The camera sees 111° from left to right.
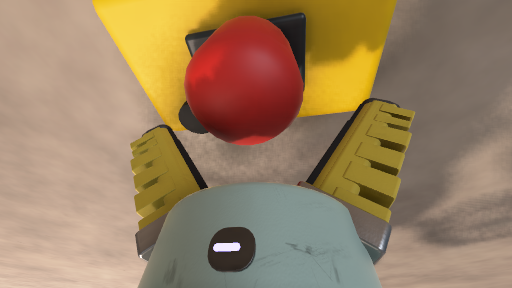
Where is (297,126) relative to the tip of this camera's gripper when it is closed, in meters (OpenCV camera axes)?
(0.054, -0.016, 0.131)

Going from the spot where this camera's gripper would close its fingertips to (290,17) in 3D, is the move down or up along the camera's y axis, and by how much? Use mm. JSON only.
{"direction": "up", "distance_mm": 78}

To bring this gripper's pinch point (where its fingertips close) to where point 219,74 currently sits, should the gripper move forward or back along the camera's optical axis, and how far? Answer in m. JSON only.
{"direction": "back", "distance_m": 0.033}

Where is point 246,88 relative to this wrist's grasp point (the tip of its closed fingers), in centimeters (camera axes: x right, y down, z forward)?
(-0.8, -1.9, -3.1)

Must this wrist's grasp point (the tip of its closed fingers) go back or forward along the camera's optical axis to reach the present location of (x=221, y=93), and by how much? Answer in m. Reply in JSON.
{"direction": "back", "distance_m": 0.029}

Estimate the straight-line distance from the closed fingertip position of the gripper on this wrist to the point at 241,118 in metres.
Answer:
0.025

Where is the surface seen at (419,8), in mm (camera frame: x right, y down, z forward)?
(144, -119, 158)

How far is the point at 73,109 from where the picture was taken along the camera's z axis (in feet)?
0.795

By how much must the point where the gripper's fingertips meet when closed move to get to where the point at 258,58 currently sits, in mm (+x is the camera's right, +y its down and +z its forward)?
(-3, -31, -36)

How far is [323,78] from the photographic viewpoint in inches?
6.18

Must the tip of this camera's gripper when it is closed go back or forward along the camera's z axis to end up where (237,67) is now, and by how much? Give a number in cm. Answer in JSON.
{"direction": "back", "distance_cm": 3.5}

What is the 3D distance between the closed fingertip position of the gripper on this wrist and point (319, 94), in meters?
0.083

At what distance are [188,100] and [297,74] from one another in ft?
0.205

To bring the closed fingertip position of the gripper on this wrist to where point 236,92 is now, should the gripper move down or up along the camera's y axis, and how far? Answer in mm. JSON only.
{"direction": "up", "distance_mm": 17}

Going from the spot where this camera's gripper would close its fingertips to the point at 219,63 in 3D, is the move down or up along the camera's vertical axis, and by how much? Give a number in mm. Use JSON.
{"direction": "up", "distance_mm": 29}

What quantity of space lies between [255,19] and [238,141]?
0.077 metres

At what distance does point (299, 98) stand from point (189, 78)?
2.38 inches

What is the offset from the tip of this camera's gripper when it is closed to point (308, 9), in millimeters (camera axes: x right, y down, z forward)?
(33, -86, 7)

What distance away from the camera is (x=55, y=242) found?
61.4 centimetres

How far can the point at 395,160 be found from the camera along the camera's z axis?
0.211ft
